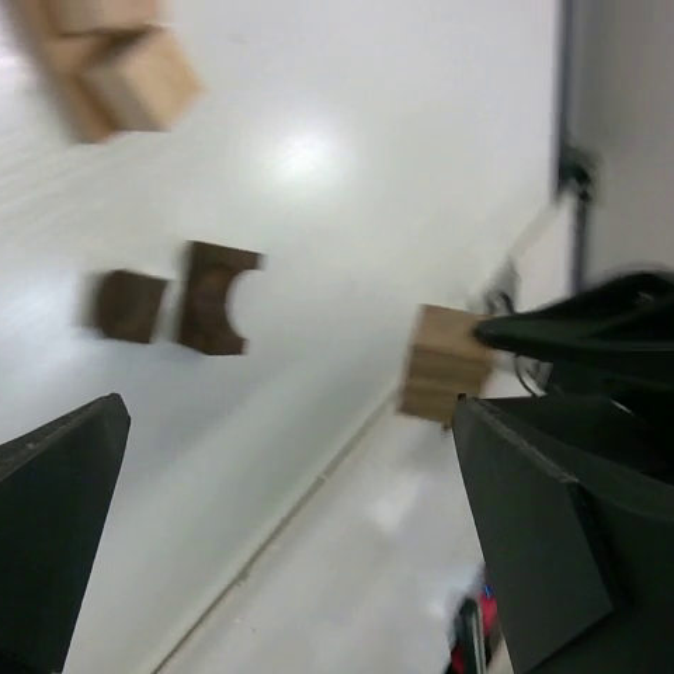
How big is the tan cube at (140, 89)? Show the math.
Actual span ~ 3.9 cm
Endpoints: (108, 109), (187, 62)
Span in pixels = sqrt((187 - 108)**2 + (109 - 62)**2) = 92 px
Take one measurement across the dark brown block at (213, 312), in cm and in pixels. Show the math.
Actual span ~ 5.9 cm
Endpoints: (206, 354), (226, 248)
Span in pixels = sqrt((226 - 206)**2 + (354 - 248)**2) = 108 px
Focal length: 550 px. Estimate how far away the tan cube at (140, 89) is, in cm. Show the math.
Distance = focal length * actual span / span in pixels = 550 * 3.9 / 92 = 23.3 cm
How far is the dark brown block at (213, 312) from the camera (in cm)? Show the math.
Distance = focal length * actual span / span in pixels = 550 * 5.9 / 108 = 30.0 cm
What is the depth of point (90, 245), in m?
0.262
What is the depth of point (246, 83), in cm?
30.8
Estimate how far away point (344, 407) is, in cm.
47.0
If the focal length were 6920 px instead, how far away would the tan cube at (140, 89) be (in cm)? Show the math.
Distance = focal length * actual span / span in pixels = 6920 * 3.9 / 92 = 293.3 cm
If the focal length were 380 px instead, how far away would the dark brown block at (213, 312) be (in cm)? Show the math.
Distance = focal length * actual span / span in pixels = 380 * 5.9 / 108 = 20.8 cm
